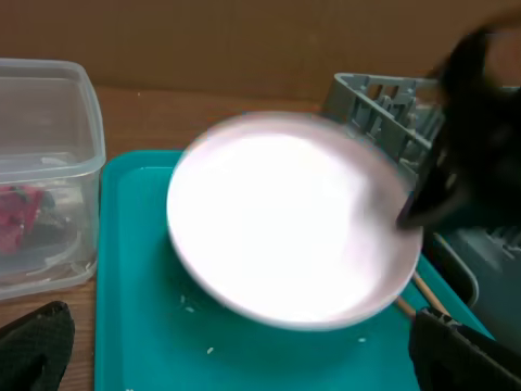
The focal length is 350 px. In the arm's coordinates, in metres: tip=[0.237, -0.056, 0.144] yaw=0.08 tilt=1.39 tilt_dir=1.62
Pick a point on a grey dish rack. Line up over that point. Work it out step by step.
Grey dish rack: at (520, 270)
Going straight down, the gripper lands: below the image
Error right in the image ≈ 0.245 m
Error up in the image ≈ 0.135 m
Image right, in the arm's axes = (cos(yaw), sin(yaw)) = (cos(0.08), sin(0.08)) = (0.997, 0.080)
Image up, in the arm's axes = (-sin(yaw), cos(yaw)) = (-0.080, 0.997)
Move = error right · image right + error up · image up = 0.245 · (0.997, 0.080) + 0.135 · (-0.080, 0.997) = (0.233, 0.154) m
Target = tip + move = (0.237, -0.056) + (0.233, 0.154) = (0.470, 0.098) m
Distance to move = √(0.233² + 0.154²) = 0.279 m
Lined up before the move (within 0.02 m)? 0.279 ≥ 0.02, so no
